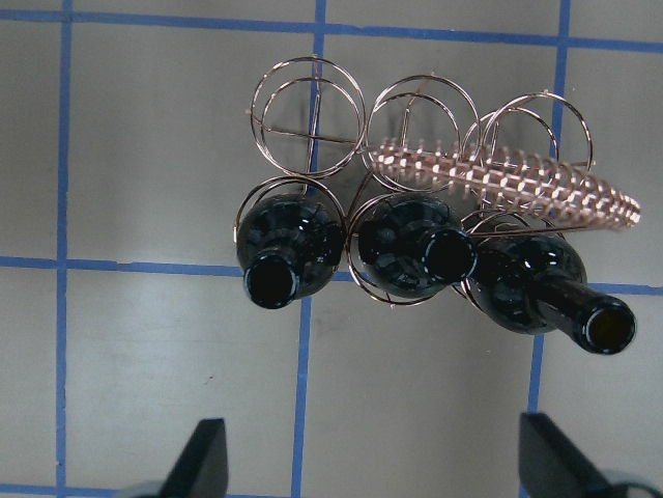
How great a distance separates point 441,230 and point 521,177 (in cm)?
4.6

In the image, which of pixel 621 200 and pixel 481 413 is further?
pixel 481 413

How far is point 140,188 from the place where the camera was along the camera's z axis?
0.47 metres

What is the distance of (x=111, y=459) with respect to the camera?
0.49 meters

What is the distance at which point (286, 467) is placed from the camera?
49.5 centimetres

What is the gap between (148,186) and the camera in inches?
18.46

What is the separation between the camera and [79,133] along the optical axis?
0.46m

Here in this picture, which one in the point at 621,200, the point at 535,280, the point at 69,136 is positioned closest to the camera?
the point at 621,200

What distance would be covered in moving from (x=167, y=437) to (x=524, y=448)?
440 millimetres

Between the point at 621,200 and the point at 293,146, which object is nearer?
the point at 621,200

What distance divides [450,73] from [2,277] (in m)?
0.49

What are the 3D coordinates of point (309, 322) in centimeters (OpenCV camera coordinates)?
(-2.9, 7.7, 48.2)

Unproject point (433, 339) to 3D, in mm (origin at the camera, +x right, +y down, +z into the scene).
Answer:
(97, 95, 485)

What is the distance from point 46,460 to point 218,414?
0.611 ft

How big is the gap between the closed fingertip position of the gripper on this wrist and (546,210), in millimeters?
104

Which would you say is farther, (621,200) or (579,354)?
(579,354)

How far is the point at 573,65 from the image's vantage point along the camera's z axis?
0.46 m

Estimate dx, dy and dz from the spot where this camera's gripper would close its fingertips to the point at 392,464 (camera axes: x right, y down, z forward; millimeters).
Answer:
(46, 166, 337)

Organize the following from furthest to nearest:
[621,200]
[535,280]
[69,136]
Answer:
1. [69,136]
2. [535,280]
3. [621,200]

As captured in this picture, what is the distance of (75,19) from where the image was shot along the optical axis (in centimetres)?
45.5

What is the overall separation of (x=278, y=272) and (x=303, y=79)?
295 mm

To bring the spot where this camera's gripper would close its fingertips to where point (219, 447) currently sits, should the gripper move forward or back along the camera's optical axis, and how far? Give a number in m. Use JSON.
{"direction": "back", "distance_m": 0.025}

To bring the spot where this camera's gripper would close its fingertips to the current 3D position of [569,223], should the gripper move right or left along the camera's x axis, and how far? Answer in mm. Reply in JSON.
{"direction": "right", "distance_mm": 82}

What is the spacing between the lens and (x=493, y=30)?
1.510 ft

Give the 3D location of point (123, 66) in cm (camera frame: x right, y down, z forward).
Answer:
(-20.6, -17.2, 45.9)

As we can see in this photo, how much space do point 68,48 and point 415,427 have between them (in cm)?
50.8

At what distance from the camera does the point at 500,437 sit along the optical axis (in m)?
0.49
